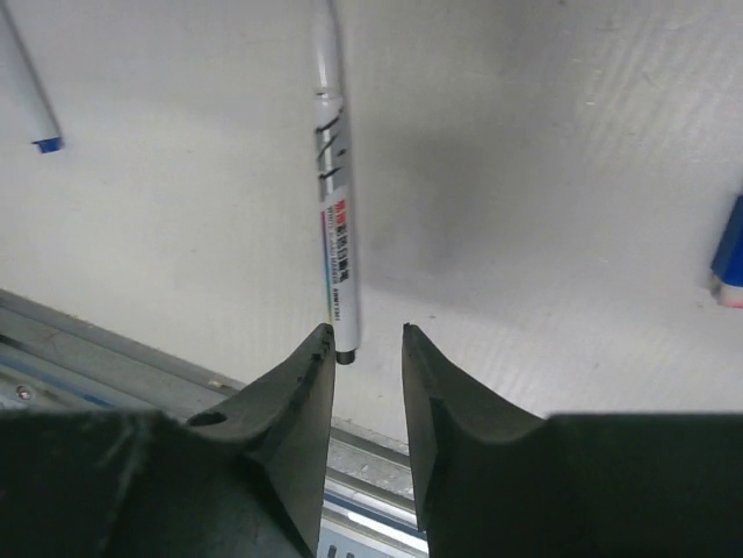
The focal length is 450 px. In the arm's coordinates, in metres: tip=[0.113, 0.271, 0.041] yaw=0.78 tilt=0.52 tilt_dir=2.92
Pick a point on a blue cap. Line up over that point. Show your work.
Blue cap: pixel (48, 145)
Going straight down, the gripper lands at: (390, 298)
Error right in the image ~ -0.142 m
Error up in the image ~ 0.052 m
Image right, in the arm's axes = (cos(yaw), sin(yaw)) = (cos(0.78), sin(0.78)) = (0.711, 0.703)
Image up, in the arm's axes = (-sin(yaw), cos(yaw)) = (-0.703, 0.711)
Move = error right * image right + error up * image up = -0.142 * (0.711, 0.703) + 0.052 * (-0.703, 0.711) = (-0.138, -0.063) m
Target = tip + move = (0.113, 0.271) + (-0.138, -0.063) = (-0.025, 0.208) m
Distance to move = sqrt((-0.138)**2 + (-0.063)**2) = 0.152 m
Lined up to begin with (within 0.02 m)? 0.152 >= 0.02, so no
